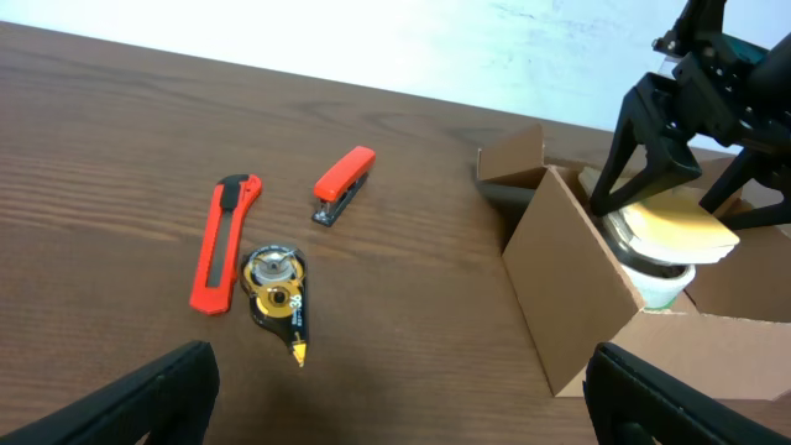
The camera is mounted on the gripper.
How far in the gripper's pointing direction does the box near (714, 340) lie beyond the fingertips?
11.2 cm.
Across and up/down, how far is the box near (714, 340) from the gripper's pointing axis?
Right by 19.0 cm, down by 9.5 cm.
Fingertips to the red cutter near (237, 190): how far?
28.8 cm.
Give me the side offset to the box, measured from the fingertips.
Right by 19.0 cm.
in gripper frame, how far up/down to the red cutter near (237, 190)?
Down by 5.3 cm.
